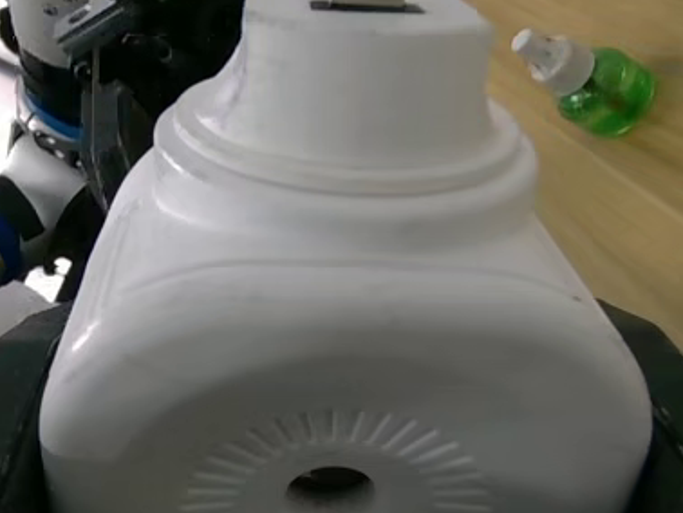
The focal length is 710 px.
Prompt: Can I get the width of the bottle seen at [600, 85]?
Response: 39 mm

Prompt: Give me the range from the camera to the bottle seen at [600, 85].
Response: 384 mm

